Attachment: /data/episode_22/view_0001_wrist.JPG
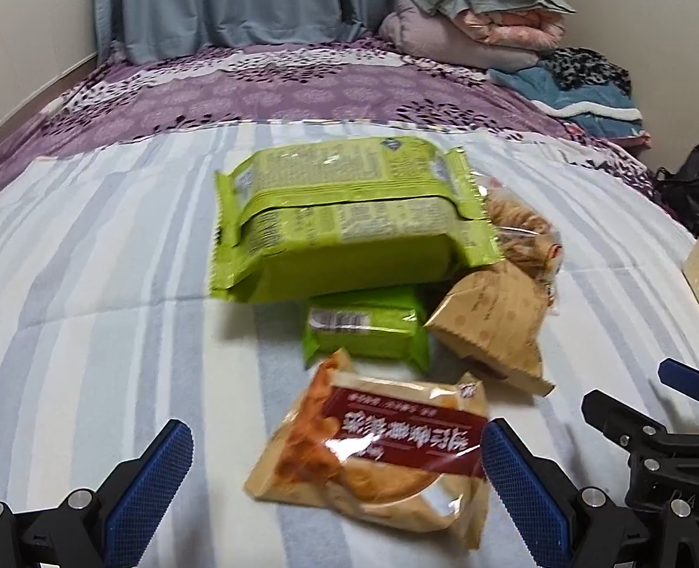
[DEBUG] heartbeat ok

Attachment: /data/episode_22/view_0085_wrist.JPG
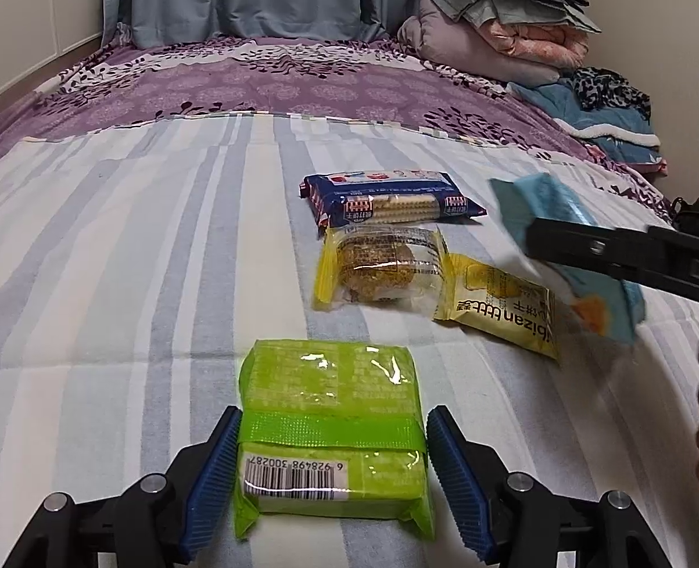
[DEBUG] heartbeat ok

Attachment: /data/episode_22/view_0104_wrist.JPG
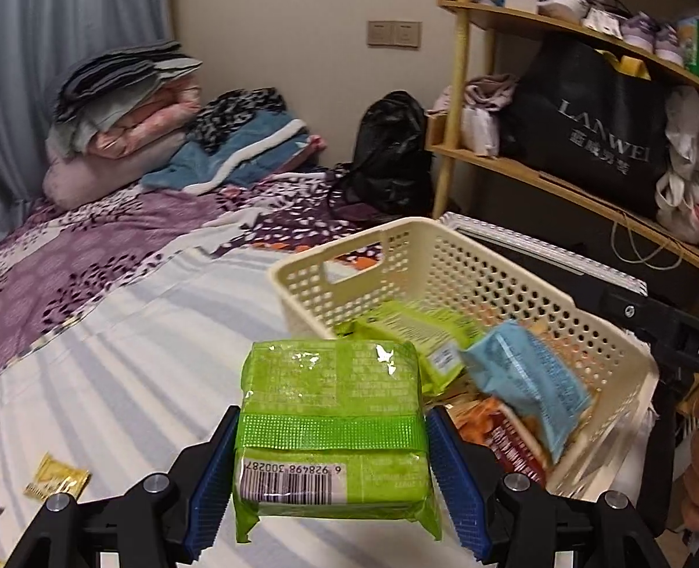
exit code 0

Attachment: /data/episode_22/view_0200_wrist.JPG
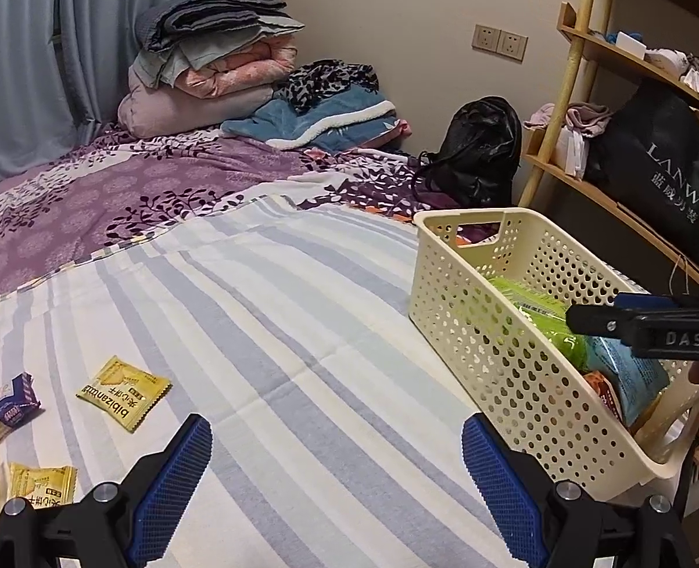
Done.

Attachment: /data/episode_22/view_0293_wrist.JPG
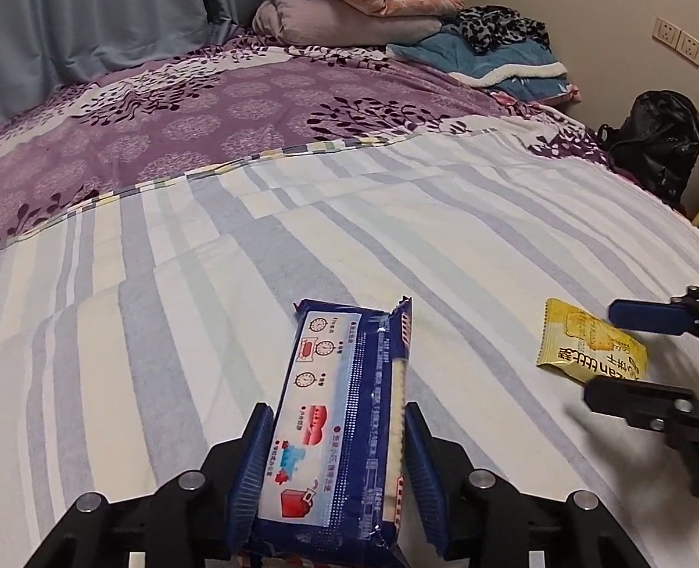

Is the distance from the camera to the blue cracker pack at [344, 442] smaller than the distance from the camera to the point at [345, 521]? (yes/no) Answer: No.
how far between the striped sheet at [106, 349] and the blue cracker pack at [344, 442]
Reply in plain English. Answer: Going straight from the striped sheet at [106, 349] to the blue cracker pack at [344, 442] covers 14.3 centimeters.
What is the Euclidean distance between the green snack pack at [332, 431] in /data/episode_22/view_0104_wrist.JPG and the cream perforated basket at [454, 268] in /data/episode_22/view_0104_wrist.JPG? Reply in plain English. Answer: Straight-line distance, the green snack pack at [332, 431] in /data/episode_22/view_0104_wrist.JPG to the cream perforated basket at [454, 268] in /data/episode_22/view_0104_wrist.JPG: 30.0 centimeters.
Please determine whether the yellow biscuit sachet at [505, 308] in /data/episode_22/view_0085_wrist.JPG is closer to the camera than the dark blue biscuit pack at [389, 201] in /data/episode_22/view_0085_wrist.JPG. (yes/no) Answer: Yes.
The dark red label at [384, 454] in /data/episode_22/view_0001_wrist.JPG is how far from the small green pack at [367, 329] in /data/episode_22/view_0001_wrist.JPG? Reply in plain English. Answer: Straight-line distance, the small green pack at [367, 329] in /data/episode_22/view_0001_wrist.JPG to the dark red label at [384, 454] in /data/episode_22/view_0001_wrist.JPG: 6.8 centimeters.
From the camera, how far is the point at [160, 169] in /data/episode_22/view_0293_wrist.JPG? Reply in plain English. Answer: In camera coordinates, the point at [160, 169] in /data/episode_22/view_0293_wrist.JPG has a depth of 40.3 centimeters.
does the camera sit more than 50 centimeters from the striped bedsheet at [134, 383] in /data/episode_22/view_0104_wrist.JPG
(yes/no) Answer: No.
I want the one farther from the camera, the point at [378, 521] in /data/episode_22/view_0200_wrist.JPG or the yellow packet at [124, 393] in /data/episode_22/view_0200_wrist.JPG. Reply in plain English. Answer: Checking the point at [378, 521] in /data/episode_22/view_0200_wrist.JPG against the yellow packet at [124, 393] in /data/episode_22/view_0200_wrist.JPG, the farther from the camera turns out to be the yellow packet at [124, 393] in /data/episode_22/view_0200_wrist.JPG.
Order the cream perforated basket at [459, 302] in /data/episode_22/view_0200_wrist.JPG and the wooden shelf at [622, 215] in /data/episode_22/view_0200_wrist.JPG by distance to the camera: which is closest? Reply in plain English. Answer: In the depth comparison of the cream perforated basket at [459, 302] in /data/episode_22/view_0200_wrist.JPG and the wooden shelf at [622, 215] in /data/episode_22/view_0200_wrist.JPG, the closer one is the cream perforated basket.
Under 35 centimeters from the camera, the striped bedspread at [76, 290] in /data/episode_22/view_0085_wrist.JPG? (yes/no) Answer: Yes.
